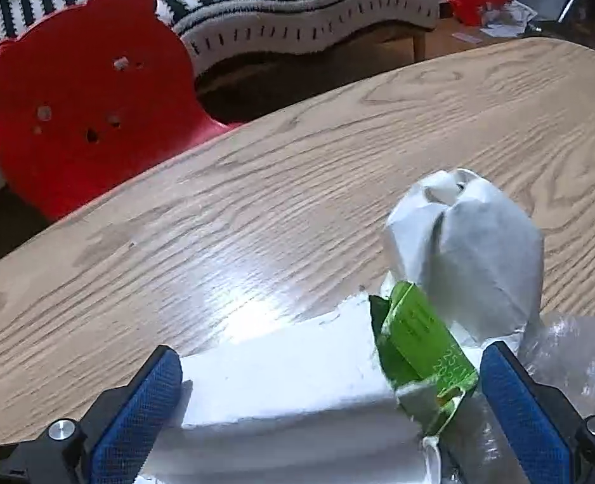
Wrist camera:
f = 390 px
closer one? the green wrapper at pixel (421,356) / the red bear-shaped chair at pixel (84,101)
The green wrapper
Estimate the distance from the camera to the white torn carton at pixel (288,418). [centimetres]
8.4 cm
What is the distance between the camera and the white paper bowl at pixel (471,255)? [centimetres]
11.2 cm
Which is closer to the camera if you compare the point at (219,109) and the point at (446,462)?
The point at (446,462)
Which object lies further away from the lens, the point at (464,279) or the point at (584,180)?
The point at (584,180)
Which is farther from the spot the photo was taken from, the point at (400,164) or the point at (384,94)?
The point at (384,94)
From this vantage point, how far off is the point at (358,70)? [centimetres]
95.5 cm
